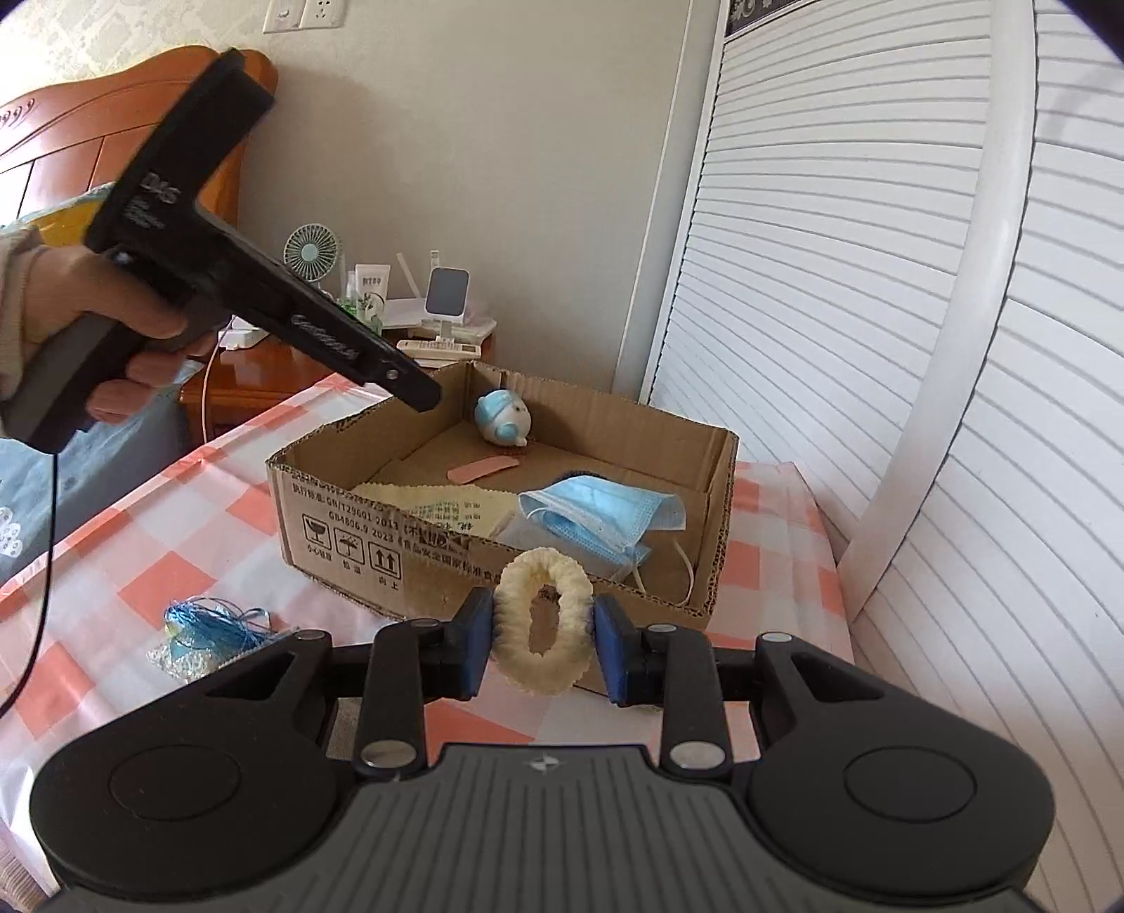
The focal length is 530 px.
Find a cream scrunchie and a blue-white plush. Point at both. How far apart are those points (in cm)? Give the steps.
Cream scrunchie: at (544, 673), depth ~ 13.0 cm
Blue-white plush: at (501, 414), depth ~ 43.9 cm
Offset in the image plane ~ 11.3 cm
Depth offset = 43.9 - 13.0 = 30.9 cm
Straight-line distance = sqrt(offset in the image plane**2 + depth offset**2) = sqrt(11.3**2 + 30.9**2) = 32.9 cm
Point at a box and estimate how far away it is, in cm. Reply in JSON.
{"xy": [388, 559], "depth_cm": 26.9}
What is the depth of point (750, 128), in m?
0.649
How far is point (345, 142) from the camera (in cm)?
82.2
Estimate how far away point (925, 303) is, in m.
0.348
